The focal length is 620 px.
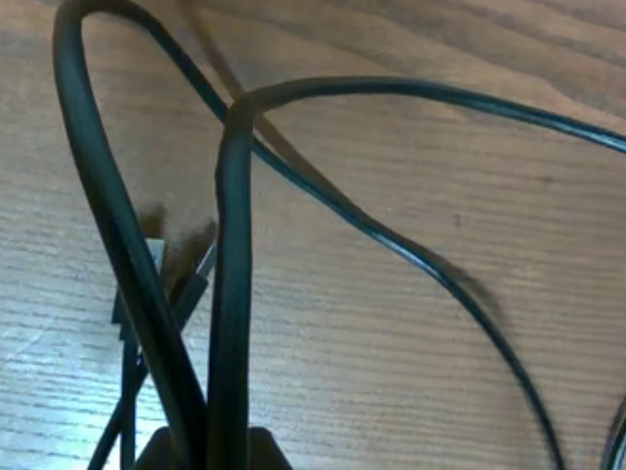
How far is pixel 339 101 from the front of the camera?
0.227 m

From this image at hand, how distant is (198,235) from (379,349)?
82 millimetres

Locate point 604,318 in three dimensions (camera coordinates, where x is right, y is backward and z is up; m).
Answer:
(0.114, -0.267, -0.034)

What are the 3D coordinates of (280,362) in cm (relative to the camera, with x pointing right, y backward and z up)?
(-1.3, -23.1, -4.8)

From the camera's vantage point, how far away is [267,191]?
22.2cm

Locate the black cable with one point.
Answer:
[109,202]

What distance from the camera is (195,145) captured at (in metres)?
0.214

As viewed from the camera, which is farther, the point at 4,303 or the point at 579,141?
the point at 579,141

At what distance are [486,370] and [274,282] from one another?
9.3cm

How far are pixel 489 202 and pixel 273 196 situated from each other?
0.276ft

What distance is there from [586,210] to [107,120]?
186 millimetres

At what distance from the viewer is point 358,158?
23.1 centimetres

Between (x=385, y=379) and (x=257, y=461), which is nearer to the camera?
(x=257, y=461)

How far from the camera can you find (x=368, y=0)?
226mm

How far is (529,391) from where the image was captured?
0.261 m

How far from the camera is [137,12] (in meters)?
0.203

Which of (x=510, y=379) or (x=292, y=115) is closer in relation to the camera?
(x=292, y=115)

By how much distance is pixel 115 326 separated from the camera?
21.2cm
